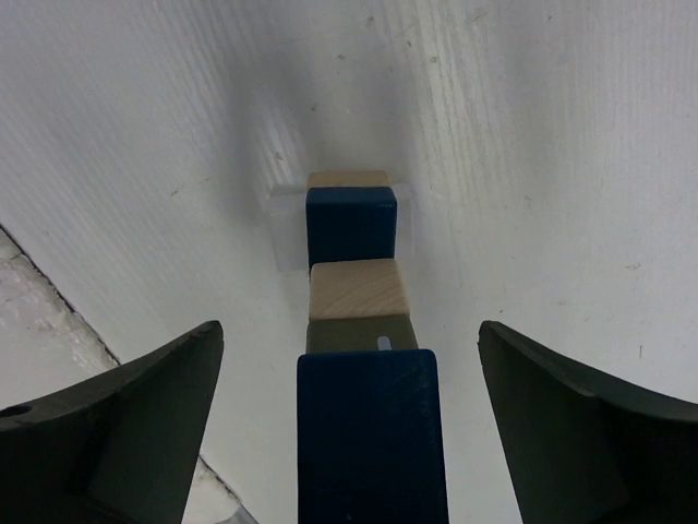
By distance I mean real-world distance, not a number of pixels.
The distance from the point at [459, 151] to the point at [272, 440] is 0.199 m.
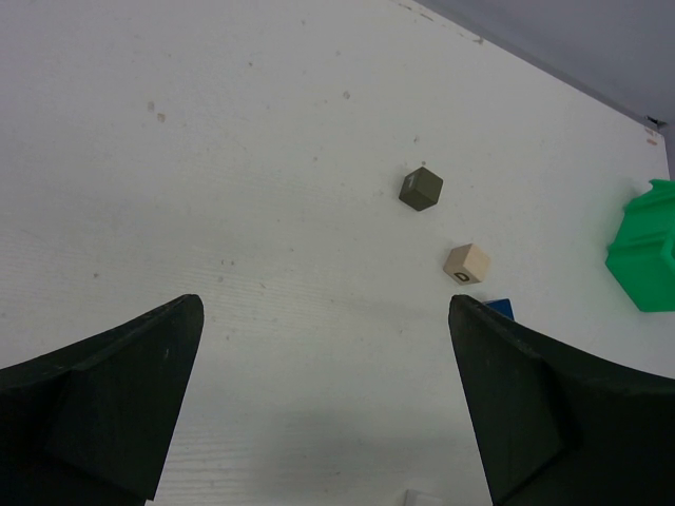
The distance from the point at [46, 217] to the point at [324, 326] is 0.221 m.
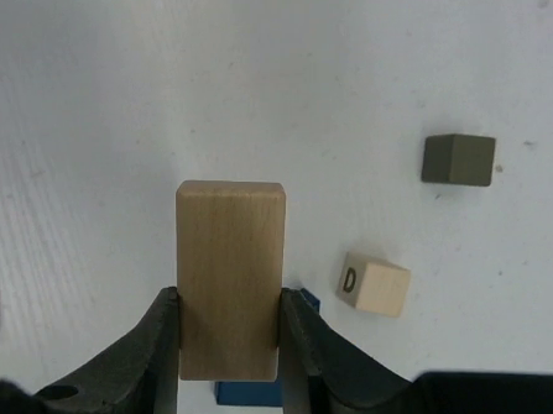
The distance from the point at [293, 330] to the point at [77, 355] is 0.208 m.
